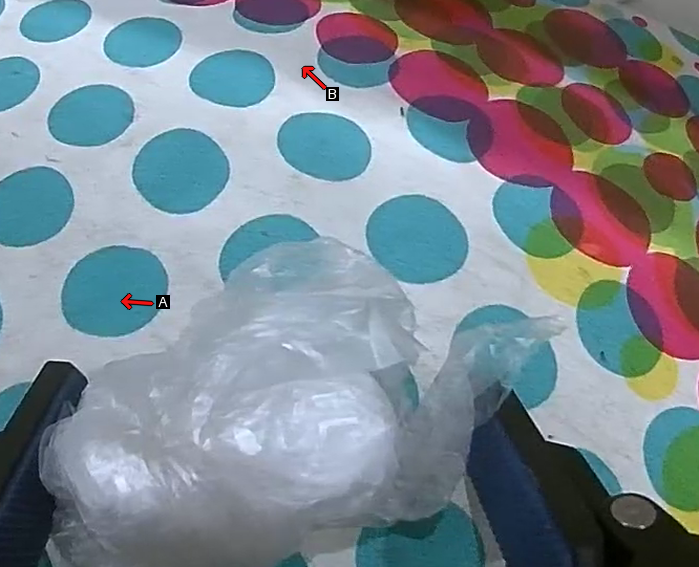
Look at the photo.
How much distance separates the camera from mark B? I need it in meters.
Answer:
Around 0.178 m
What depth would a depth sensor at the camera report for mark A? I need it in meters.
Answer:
Around 0.133 m
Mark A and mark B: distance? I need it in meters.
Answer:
Around 0.088 m
